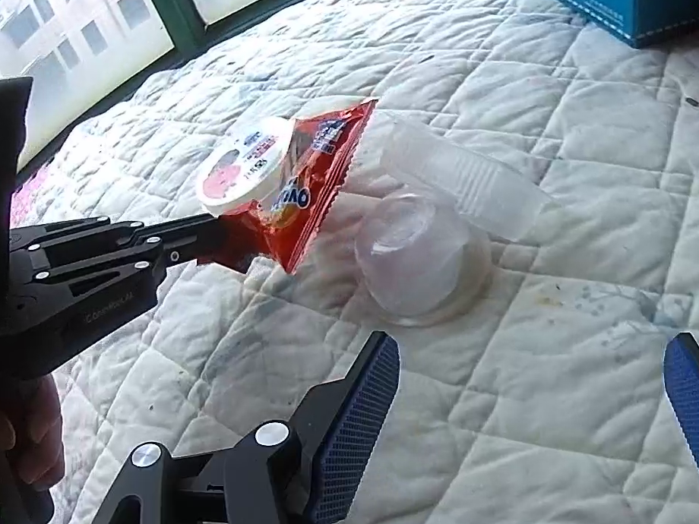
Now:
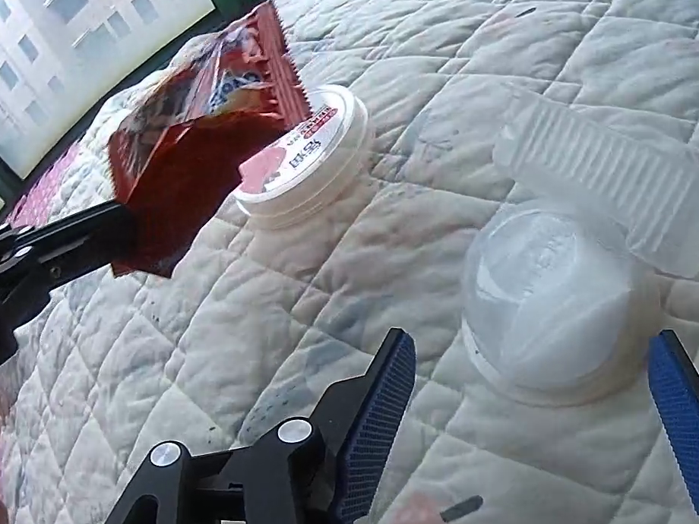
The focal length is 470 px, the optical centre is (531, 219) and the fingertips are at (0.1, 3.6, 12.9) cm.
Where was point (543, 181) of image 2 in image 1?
[417, 183]
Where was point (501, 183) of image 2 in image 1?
[395, 186]
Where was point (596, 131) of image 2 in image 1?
[450, 150]
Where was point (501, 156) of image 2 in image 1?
[392, 169]
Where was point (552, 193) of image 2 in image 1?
[423, 191]
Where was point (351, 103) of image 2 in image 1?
[290, 131]
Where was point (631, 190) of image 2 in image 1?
[468, 188]
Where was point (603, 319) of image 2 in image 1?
[447, 270]
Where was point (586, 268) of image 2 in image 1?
[438, 238]
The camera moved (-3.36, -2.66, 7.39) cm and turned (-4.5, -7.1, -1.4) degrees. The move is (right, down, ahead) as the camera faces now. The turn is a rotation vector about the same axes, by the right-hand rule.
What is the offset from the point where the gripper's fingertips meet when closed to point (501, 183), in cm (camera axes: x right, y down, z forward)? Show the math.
In image 1: (395, 186)
Lens distortion: too large to triangulate
Estimated depth ≈ 19.8 cm
Right of the camera = (x - centre x) * depth / focal length = (501 - 531) * 19.8 / 470 = -1.3 cm
Down from the camera = (y - centre y) * depth / focal length = (183 - 219) * 19.8 / 470 = -1.5 cm
Offset = (right, down, depth) - fingertips = (-1.3, -1.5, 19.8) - (0.1, 3.6, 12.9) = (-1.4, -5.1, 6.9) cm
Would closing now pinch that exact spot? no
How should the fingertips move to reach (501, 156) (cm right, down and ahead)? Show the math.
In image 1: (392, 169)
Lens distortion: too large to triangulate
Estimated depth ≈ 15.3 cm
Right of the camera = (x - centre x) * depth / focal length = (501 - 531) * 15.3 / 470 = -1.0 cm
Down from the camera = (y - centre y) * depth / focal length = (156 - 219) * 15.3 / 470 = -2.1 cm
Offset = (right, down, depth) - fingertips = (-1.0, -2.1, 15.3) - (0.1, 3.6, 12.9) = (-1.1, -5.7, 2.4) cm
Would closing now pinch that exact spot? no
